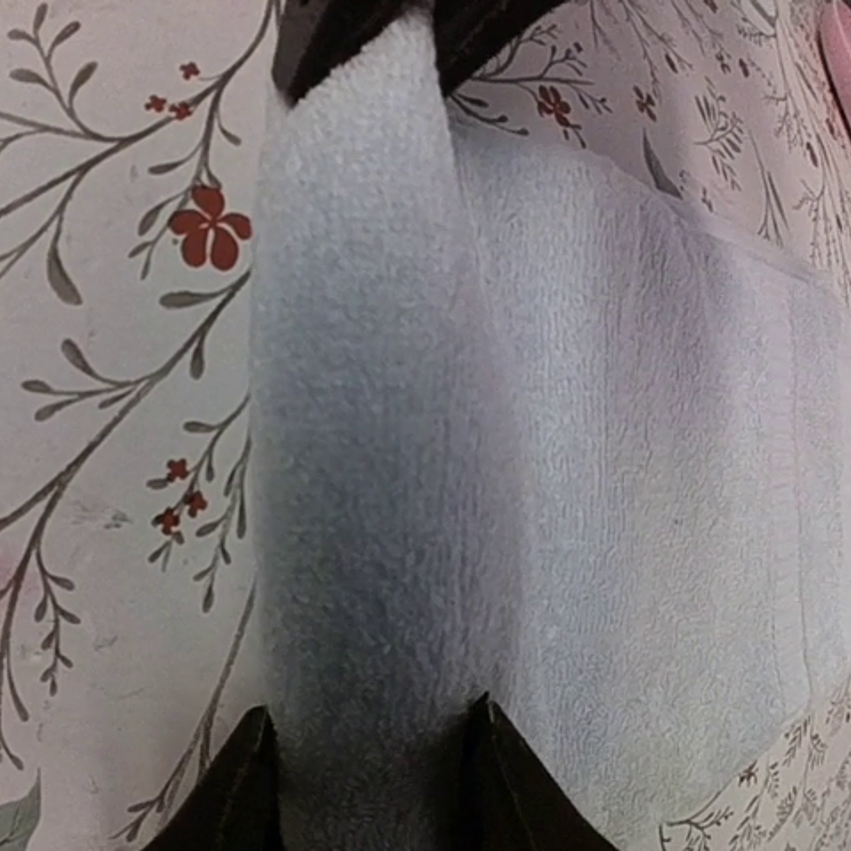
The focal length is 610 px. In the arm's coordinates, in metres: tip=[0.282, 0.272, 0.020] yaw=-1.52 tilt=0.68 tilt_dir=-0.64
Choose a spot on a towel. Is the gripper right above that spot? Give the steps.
Towel: pixel (557, 483)
Where the gripper would land: (372, 731)
Error right in the image ≈ 0.052 m
Error up in the image ≈ 0.040 m
Image right, in the arm's axes = (cos(yaw), sin(yaw)) = (cos(-1.52), sin(-1.52)) = (0.051, -0.999)
Image up, in the arm's axes = (-sin(yaw), cos(yaw)) = (0.999, 0.051)
Move = error right × image right + error up × image up = 0.052 × (0.051, -0.999) + 0.040 × (0.999, 0.051) = (0.043, -0.050) m
Target = tip + move = (0.282, 0.272) + (0.043, -0.050) = (0.325, 0.222) m
Length of the move = √(0.043² + (-0.050)²) = 0.066 m
Lined up (within 0.02 m)? 0.066 ≥ 0.02, so no
